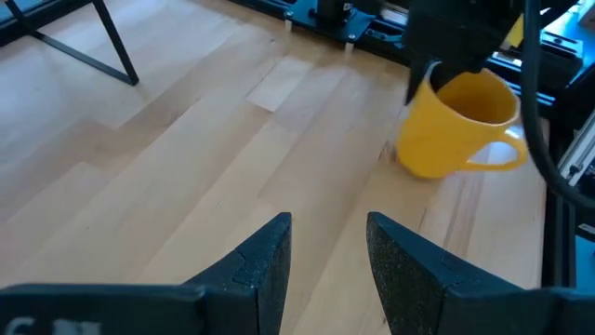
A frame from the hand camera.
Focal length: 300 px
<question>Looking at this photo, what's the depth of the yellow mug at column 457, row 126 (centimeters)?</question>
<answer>26.9 centimeters</answer>
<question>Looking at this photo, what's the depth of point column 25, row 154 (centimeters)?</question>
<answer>32.0 centimeters</answer>
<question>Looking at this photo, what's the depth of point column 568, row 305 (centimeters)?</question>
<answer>3.5 centimeters</answer>
